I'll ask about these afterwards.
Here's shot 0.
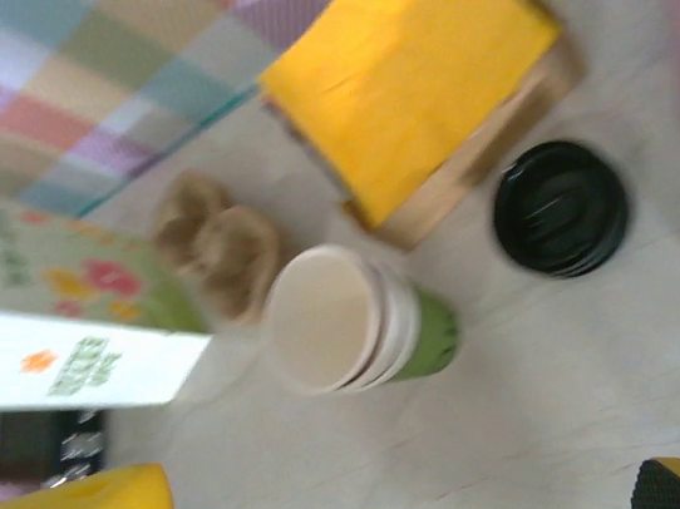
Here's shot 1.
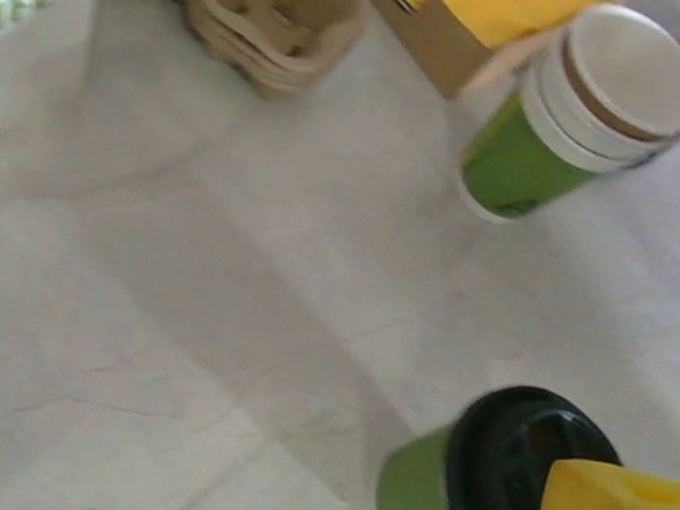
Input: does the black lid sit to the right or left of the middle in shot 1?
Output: right
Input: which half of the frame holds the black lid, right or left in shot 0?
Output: right
